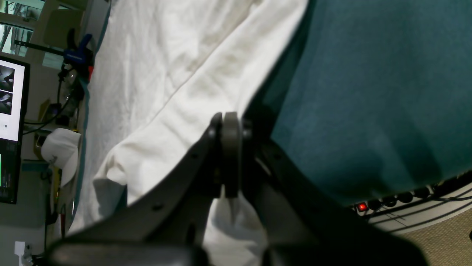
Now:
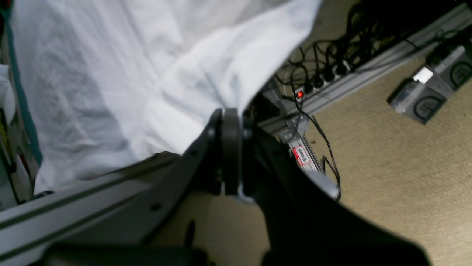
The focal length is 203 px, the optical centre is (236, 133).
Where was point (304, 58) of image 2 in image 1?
hidden
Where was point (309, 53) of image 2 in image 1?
hidden
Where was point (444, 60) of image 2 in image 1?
out of view
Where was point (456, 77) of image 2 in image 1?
out of view
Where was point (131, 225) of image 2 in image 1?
on the gripper
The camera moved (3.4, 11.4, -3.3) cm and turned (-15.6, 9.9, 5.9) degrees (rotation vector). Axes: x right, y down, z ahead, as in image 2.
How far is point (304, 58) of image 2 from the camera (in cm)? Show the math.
Match in image 1: hidden, so can't triangulate
Depth ≈ 70.6 cm
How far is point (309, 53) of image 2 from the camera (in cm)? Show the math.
Match in image 1: hidden, so can't triangulate
Depth ≈ 69.5 cm
